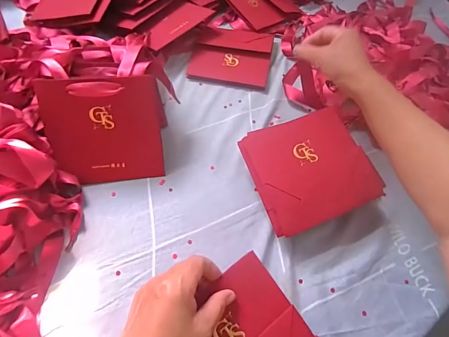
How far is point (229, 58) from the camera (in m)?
0.55
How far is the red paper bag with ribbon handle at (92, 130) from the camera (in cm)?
40.1
